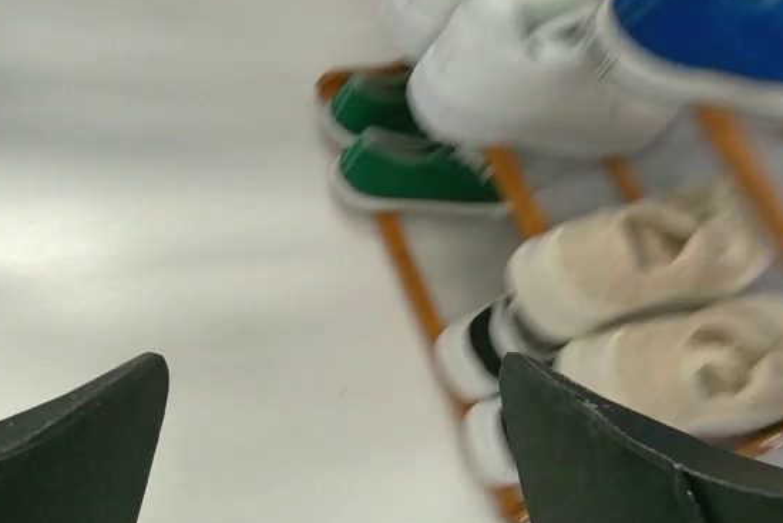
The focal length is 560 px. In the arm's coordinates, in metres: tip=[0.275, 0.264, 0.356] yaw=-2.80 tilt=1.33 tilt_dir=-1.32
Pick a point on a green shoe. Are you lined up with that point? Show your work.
Green shoe: pixel (390, 171)
Spot straight below the gripper: (181, 490)
Gap right in the picture ~ 0.145 m
Gap up in the picture ~ 0.283 m
Picture right, in the arm's axes = (cos(yaw), sin(yaw)) = (cos(-2.80), sin(-2.80)) = (-0.942, -0.335)
Picture up, in the arm's axes = (-sin(yaw), cos(yaw)) = (0.335, -0.942)
Move = gap right * picture right + gap up * picture up = 0.145 * (-0.942, -0.335) + 0.283 * (0.335, -0.942) = (-0.042, -0.315) m
Goal = tip + move = (0.275, 0.264) + (-0.042, -0.315) = (0.233, -0.051) m
Distance to move = sqrt((-0.042)**2 + (-0.315)**2) = 0.318 m
Lined up (within 0.02 m)? 0.318 >= 0.02, so no
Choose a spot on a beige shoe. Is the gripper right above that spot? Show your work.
Beige shoe: pixel (715, 371)
Spot straight below the gripper: (181, 490)
Gap right in the picture ~ 0.282 m
Gap up in the picture ~ 0.057 m
Picture right, in the arm's axes = (cos(yaw), sin(yaw)) = (cos(-2.80), sin(-2.80)) = (-0.942, -0.335)
Picture up, in the arm's axes = (-sin(yaw), cos(yaw)) = (0.335, -0.942)
Move = gap right * picture right + gap up * picture up = 0.282 * (-0.942, -0.335) + 0.057 * (0.335, -0.942) = (-0.247, -0.148) m
Goal = tip + move = (0.275, 0.264) + (-0.247, -0.148) = (0.028, 0.116) m
Distance to move = sqrt((-0.247)**2 + (-0.148)**2) = 0.288 m
Lined up (within 0.02 m)? 0.288 >= 0.02, so no
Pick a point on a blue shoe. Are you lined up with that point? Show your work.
Blue shoe: pixel (703, 29)
Spot straight below the gripper: (181, 490)
Gap right in the picture ~ 0.202 m
Gap up in the picture ~ 0.208 m
Picture right, in the arm's axes = (cos(yaw), sin(yaw)) = (cos(-2.80), sin(-2.80)) = (-0.942, -0.335)
Picture up, in the arm's axes = (-sin(yaw), cos(yaw)) = (0.335, -0.942)
Move = gap right * picture right + gap up * picture up = 0.202 * (-0.942, -0.335) + 0.208 * (0.335, -0.942) = (-0.121, -0.264) m
Goal = tip + move = (0.275, 0.264) + (-0.121, -0.264) = (0.154, 0.000) m
Distance to move = sqrt((-0.121)**2 + (-0.264)**2) = 0.290 m
Lined up (within 0.02 m)? 0.290 >= 0.02, so no
